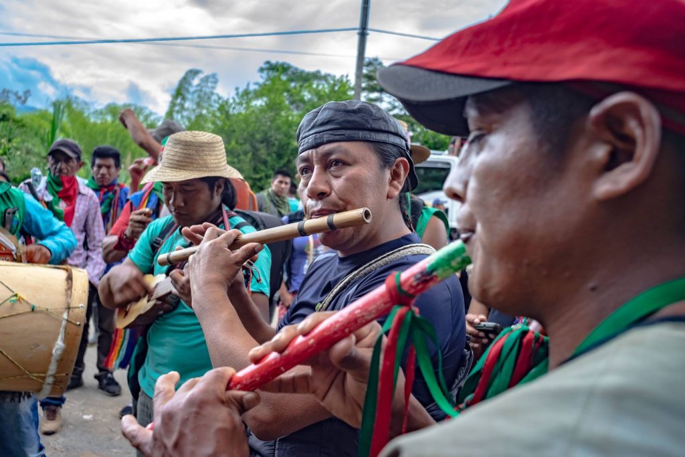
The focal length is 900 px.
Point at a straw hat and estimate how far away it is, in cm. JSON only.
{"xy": [192, 159], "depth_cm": 253.0}
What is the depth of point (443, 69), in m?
1.164
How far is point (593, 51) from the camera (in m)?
1.087
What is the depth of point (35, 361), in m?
2.216
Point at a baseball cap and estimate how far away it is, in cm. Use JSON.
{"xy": [353, 129], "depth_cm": 180.2}
